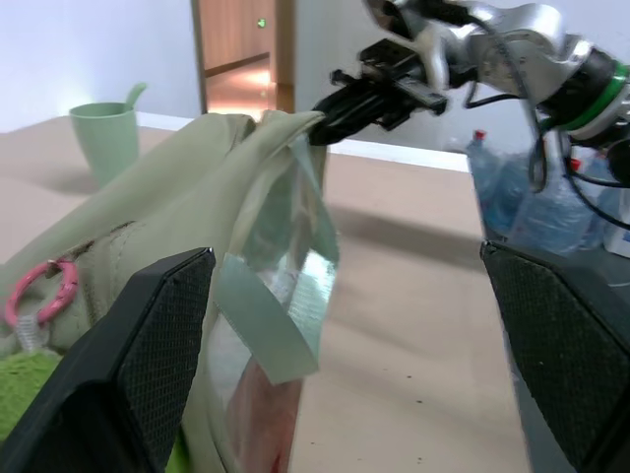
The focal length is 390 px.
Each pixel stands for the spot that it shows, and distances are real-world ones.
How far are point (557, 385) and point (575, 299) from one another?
0.018m

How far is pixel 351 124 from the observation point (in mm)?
290

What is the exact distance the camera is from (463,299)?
0.340m

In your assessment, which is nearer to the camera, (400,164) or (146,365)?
(146,365)

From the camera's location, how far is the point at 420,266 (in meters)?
0.378

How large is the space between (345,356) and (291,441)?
0.243 feet

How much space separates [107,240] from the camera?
0.145m

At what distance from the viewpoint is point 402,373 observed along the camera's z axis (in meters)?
0.269

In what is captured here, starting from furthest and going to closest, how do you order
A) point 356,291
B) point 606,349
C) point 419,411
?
point 356,291, point 419,411, point 606,349

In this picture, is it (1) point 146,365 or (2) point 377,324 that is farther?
(2) point 377,324

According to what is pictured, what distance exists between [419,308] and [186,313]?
272mm

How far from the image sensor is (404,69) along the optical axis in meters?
0.281

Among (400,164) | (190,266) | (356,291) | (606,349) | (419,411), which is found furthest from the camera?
(400,164)

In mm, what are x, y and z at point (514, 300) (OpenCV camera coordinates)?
(46, 15, 89)

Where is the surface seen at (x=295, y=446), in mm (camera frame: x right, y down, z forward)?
(-11, 121, 221)

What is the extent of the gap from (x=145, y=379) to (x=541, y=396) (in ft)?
0.249

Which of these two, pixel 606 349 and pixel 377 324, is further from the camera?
pixel 377 324

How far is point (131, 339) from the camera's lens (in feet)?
0.203

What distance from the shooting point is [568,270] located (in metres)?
0.074

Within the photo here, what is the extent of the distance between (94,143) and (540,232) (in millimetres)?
1019

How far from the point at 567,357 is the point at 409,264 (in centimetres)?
31.3

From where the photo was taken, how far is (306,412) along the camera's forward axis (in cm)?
24.0

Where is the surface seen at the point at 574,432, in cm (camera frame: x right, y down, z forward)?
(4.6, 3.5, 6.7)
